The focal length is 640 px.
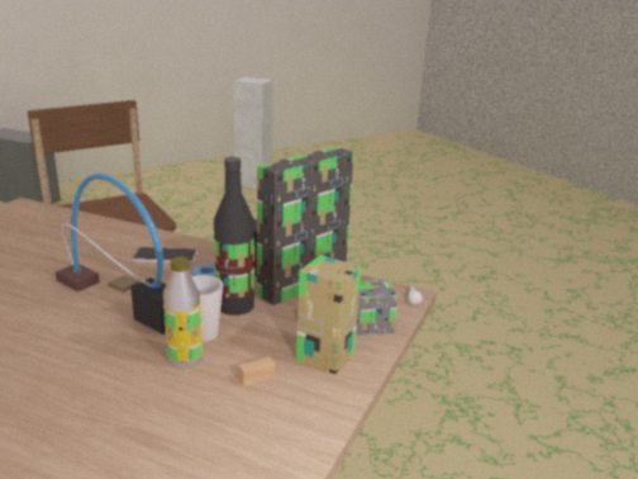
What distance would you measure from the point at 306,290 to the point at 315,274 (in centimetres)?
3.5

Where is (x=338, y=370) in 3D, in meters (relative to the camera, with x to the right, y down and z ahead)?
(0.032, 0.220, 1.079)

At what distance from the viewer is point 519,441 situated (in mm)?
2073

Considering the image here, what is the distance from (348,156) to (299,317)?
376 millimetres

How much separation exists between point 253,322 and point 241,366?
0.613 ft

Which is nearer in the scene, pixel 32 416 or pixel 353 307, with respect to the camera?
pixel 32 416

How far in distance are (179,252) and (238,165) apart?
1.316 ft

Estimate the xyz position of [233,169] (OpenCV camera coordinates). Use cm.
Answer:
(-15.2, -12.5, 113.5)

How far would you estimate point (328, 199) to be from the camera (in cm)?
128.4

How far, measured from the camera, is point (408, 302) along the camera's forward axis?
1.311m

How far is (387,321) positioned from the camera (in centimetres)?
118.8

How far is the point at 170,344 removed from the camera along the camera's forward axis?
104.9cm

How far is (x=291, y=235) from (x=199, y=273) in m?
0.240

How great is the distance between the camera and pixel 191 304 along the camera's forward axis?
3.344ft

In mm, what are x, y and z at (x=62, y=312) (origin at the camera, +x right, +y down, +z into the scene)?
(-501, 142, 1209)

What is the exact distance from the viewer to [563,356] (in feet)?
8.311

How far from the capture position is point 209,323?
3.696 ft

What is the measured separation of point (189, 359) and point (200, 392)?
0.071 metres

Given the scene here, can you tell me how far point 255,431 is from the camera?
3.054ft
